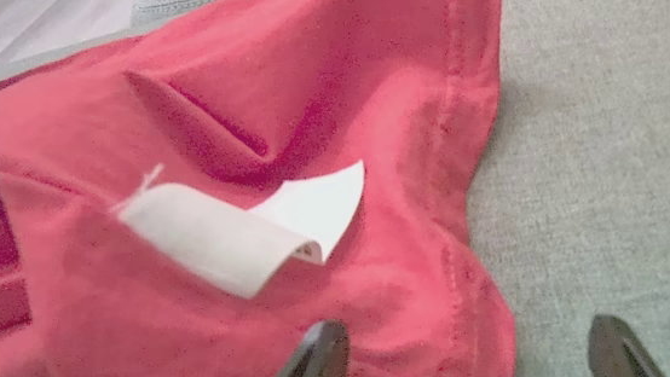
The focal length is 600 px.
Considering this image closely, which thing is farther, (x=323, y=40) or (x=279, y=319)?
(x=323, y=40)

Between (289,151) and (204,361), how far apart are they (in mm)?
76

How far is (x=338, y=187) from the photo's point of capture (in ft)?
0.481

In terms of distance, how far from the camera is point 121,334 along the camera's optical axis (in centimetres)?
10.2

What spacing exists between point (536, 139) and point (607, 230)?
4.2 cm

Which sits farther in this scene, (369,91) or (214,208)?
(369,91)

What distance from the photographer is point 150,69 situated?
6.66 inches

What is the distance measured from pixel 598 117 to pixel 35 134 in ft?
0.452

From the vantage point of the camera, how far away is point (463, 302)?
11.2 centimetres

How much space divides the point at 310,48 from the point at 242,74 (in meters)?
0.020

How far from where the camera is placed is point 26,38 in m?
1.996

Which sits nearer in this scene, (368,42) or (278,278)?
(278,278)

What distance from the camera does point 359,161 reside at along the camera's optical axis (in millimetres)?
152

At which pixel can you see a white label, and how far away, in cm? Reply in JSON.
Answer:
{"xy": [230, 230], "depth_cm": 11.2}

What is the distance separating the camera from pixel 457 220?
5.80 inches

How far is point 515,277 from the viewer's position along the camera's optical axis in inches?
5.22

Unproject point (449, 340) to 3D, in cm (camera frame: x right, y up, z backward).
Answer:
(2.1, -2.8, -10.7)

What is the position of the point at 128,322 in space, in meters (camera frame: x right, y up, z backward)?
(-0.033, -0.022, -0.102)
